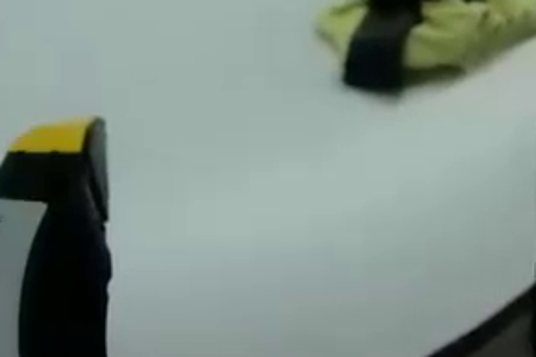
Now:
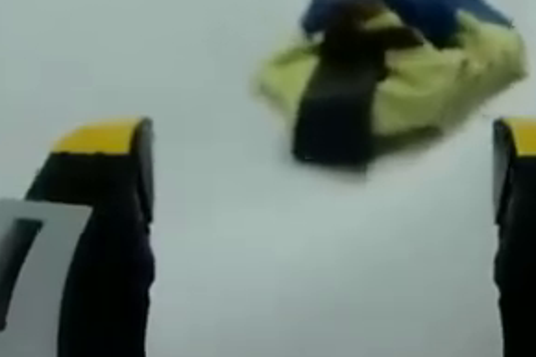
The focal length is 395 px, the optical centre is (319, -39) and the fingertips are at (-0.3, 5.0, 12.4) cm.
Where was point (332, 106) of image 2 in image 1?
[375, 45]
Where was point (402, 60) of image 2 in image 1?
[432, 8]
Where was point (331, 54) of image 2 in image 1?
[377, 4]
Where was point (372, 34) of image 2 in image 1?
out of view
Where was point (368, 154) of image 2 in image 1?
[401, 82]
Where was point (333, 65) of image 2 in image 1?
[378, 13]
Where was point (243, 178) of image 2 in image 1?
[295, 105]
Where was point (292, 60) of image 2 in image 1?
[347, 10]
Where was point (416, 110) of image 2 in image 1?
[442, 49]
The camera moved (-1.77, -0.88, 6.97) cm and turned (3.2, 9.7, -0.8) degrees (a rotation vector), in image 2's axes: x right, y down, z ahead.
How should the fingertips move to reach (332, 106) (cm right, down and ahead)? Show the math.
Match in image 1: (375, 45)
Lens distortion: too large to triangulate
Depth ~ 23.2 cm
Right of the camera ~ 0.8 cm
Down from the camera ~ 8.9 cm
From the fingertips = (right, down, depth) - fingertips = (0.8, 8.9, 23.2) - (-0.3, 5.0, 12.4) = (1.1, 3.9, 10.8) cm
Between the fingers? no
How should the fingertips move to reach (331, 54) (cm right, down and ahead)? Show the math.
Match in image 1: (377, 4)
Lens distortion: small
With the camera's turn undone = (377, 4) rotated by (-3.2, -9.7, 0.8) degrees = (309, 26)
Shift in y = 26 - 54 = -28 px
Pixels from centre = 26 - (-39) = 65 px
Depth = (focal length * move down - pixels from centre * move ahead) / shift = (395 * (-0.88) - 65 * 6.97) / (-28) = (-347.6 - 453.05) / (-28) = -800.65 / (-28) = 28.6 cm
Right of the camera ~ 0.9 cm
Down from the camera ~ 6.9 cm
From the fingertips = (right, down, depth) - fingertips = (0.9, 6.9, 28.6) - (-0.3, 5.0, 12.4) = (1.2, 1.9, 16.2) cm
Between the fingers? no
